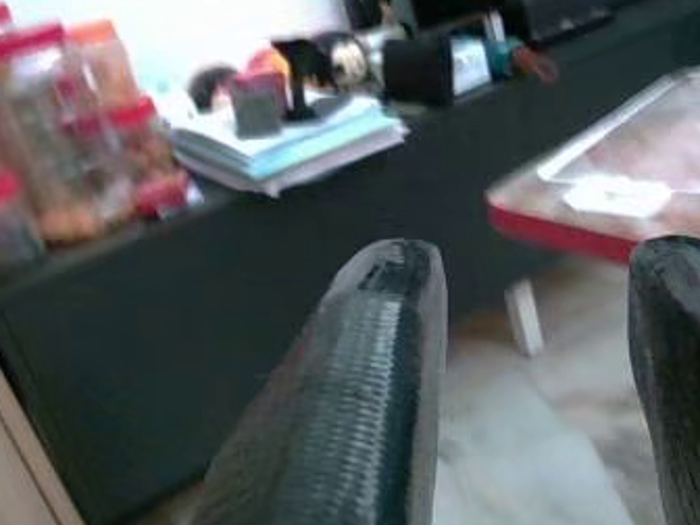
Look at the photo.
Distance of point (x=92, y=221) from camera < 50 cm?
Nope

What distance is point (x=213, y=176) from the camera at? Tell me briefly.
About 118.1 cm from the camera.

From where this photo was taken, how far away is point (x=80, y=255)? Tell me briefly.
Roughly 105.8 cm from the viewpoint.

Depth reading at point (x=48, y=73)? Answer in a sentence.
It's 105.8 cm away.

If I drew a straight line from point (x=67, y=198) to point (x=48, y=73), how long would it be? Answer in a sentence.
The distance is about 15.5 cm.

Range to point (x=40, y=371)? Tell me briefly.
Around 105.3 cm.

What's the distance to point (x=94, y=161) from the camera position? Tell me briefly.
Close to 112.5 cm.

